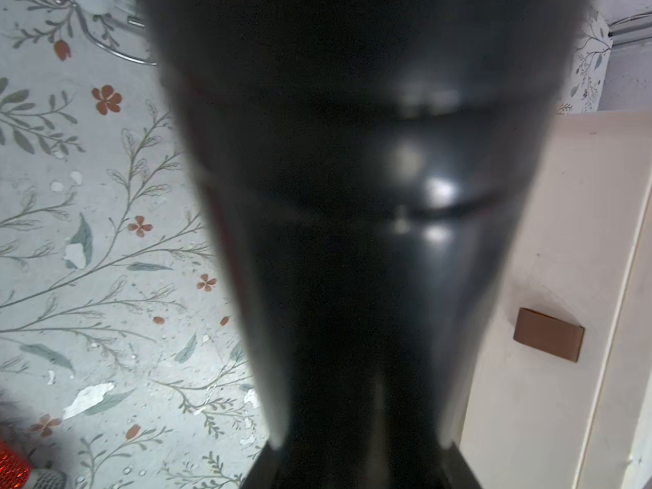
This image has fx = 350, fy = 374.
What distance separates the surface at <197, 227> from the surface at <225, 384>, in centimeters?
13.1
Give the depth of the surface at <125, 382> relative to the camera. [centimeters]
27.8
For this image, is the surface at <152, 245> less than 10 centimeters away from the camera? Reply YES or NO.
NO
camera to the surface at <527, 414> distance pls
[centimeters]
20.8
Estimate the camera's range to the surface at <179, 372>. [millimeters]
295
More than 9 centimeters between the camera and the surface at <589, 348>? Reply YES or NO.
YES
